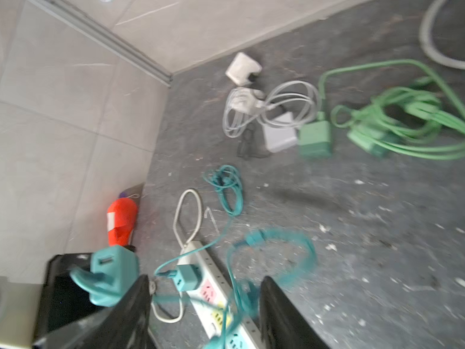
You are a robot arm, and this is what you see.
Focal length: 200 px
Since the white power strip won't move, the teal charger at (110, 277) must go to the right in the image to meet it.
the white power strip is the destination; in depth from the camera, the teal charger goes farther
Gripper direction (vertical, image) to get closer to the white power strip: down.
